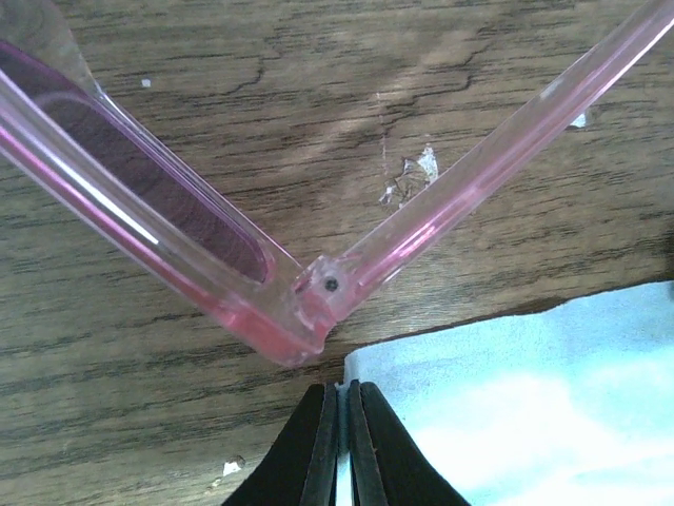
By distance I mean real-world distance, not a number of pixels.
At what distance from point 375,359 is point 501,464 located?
0.155ft

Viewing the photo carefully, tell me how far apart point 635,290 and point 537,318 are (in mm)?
29

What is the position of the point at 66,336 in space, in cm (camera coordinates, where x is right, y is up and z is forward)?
(-5.9, -1.7, 8.8)

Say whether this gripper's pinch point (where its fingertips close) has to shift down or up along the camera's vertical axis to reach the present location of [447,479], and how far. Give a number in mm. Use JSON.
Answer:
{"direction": "down", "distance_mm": 24}

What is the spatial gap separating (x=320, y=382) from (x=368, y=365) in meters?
0.012

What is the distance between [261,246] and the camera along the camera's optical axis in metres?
0.088

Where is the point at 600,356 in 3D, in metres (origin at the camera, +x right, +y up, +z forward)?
(0.069, -0.026, 0.108)

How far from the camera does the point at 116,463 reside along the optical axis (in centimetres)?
9.5

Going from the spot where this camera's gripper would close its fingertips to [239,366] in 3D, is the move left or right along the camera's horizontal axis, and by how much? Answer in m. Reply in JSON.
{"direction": "left", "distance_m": 0.024}

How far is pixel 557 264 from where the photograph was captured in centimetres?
10.2

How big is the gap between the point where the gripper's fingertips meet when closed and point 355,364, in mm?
10

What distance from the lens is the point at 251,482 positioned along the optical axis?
54 millimetres

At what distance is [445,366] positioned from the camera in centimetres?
10.2

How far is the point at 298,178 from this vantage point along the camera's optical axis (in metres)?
0.089

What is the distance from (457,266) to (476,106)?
36 millimetres

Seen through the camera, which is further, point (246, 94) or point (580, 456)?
point (580, 456)

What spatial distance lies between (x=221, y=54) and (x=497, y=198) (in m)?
0.068

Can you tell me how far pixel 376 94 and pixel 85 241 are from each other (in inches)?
2.68

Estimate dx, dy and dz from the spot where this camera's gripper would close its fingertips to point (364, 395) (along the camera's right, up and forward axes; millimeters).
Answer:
(4, 7, -12)

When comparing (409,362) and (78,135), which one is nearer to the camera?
(78,135)

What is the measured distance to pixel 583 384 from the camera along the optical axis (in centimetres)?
10.9

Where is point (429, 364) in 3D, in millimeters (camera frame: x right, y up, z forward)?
(22, -26, 101)

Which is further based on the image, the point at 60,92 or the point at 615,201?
the point at 615,201

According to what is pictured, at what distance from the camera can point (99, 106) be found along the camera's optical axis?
0.079 m

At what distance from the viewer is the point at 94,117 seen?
79 millimetres
